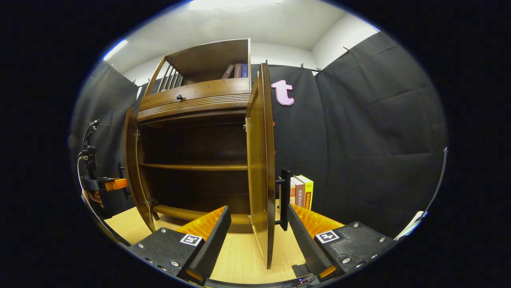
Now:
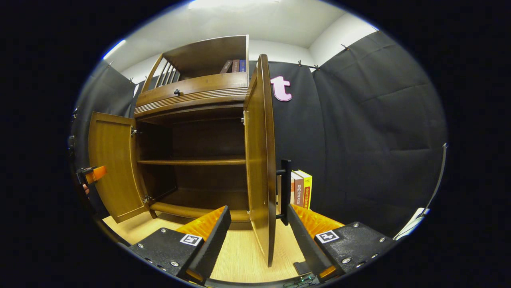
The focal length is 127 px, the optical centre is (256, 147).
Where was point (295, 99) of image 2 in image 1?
[297, 103]
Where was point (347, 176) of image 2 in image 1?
[349, 180]
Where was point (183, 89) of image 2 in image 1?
[185, 94]
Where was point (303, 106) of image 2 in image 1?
[305, 111]
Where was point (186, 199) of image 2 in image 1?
[188, 202]
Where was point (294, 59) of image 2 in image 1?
[296, 62]
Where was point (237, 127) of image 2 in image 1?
[240, 132]
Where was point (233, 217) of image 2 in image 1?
[234, 220]
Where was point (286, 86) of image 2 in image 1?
[288, 90]
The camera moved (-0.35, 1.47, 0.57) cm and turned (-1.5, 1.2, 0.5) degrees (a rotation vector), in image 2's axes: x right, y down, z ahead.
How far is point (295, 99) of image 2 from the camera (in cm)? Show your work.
Match in image 1: (297, 103)
Lens distortion: too large to triangulate
Depth by eye ~ 103.1 cm
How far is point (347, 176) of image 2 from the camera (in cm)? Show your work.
Match in image 1: (349, 180)
Lens distortion: too large to triangulate
Depth by eye ~ 79.3 cm
